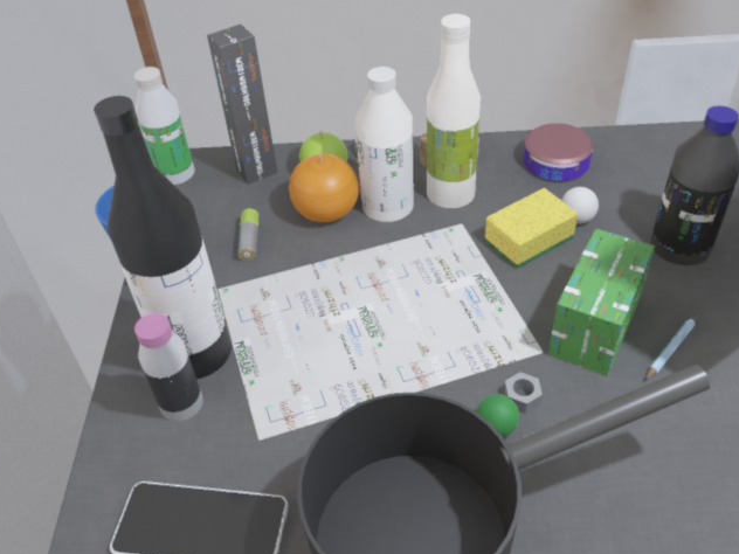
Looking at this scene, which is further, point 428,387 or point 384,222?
point 384,222

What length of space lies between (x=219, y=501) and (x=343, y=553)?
12.0cm

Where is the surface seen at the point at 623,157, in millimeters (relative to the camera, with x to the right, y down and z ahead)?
(329, -155, 1011)

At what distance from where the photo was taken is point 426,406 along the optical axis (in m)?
0.661

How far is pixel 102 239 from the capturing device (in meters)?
2.128

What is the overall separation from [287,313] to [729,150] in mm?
483

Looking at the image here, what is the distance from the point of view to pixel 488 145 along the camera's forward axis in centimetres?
104.3

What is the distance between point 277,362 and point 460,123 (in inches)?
13.03

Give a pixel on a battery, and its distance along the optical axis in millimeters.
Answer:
[248, 235], 912 millimeters

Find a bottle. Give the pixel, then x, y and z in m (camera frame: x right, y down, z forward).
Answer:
[163,126], at (-0.252, -0.183, 0.956)

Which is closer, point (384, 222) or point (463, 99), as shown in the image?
point (463, 99)

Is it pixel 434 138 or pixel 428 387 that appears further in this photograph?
pixel 434 138

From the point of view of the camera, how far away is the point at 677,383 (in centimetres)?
61.5

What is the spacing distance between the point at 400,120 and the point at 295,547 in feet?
1.492

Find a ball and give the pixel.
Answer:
(581, 203)

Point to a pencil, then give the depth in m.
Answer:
(672, 345), 0.783 m

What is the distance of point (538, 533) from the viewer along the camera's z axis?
66.2 cm

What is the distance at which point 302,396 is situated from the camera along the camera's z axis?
773mm

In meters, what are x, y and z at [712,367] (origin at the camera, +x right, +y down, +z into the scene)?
(0.340, 0.090, 0.772)

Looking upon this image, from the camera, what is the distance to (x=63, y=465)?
1340mm

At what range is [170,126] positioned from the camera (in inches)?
37.85
